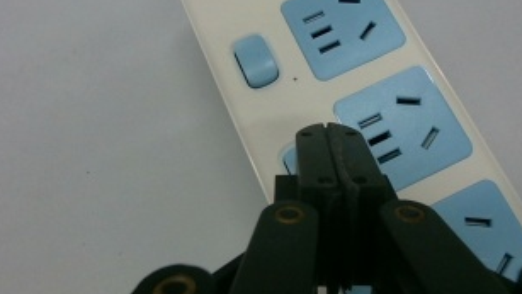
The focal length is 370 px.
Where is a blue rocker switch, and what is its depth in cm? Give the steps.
Location: (252, 51)
Endpoints: (240, 69), (271, 53)
Span in pixels = √((271 − 240)² + (69 − 53)²) = 35 px
Actual span ≈ 1.1 cm
Distance from the camera = focal length × actual span / span in pixels = 370 × 1.1 / 35 = 11.6 cm
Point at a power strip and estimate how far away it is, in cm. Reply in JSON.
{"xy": [317, 53], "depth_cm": 12.5}
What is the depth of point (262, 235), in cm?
6.5
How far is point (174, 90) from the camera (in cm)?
15.8
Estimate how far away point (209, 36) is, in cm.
13.1
